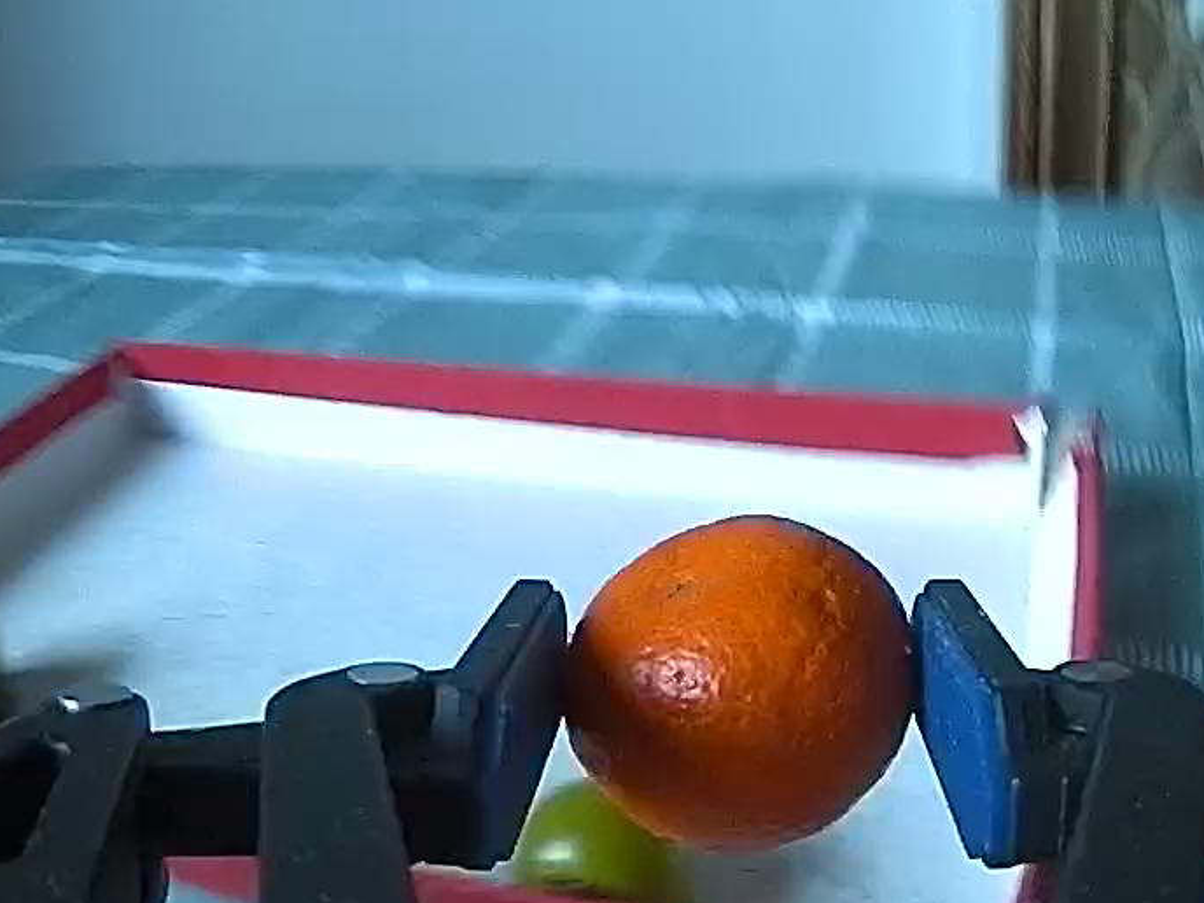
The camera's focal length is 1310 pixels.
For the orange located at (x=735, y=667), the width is 3.2 cm.
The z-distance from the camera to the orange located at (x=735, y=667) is 11.4 cm.
